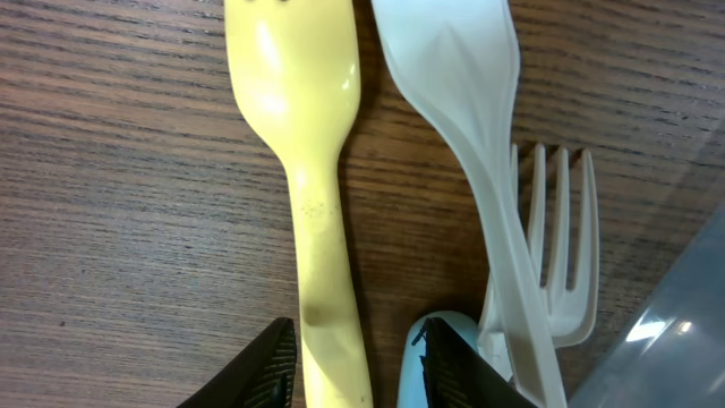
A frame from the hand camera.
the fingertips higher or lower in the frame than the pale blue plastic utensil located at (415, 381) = Higher
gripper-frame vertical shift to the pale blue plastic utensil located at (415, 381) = 2.5 cm down
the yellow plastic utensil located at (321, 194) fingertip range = 3.8 cm
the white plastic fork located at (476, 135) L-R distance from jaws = 2.6 cm to the right
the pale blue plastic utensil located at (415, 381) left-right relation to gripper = Right
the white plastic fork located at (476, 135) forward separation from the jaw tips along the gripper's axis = 1.0 cm
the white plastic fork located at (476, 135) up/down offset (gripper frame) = 5.0 cm up
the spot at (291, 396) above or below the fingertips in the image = Below
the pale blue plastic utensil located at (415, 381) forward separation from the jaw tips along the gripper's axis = 0.6 cm
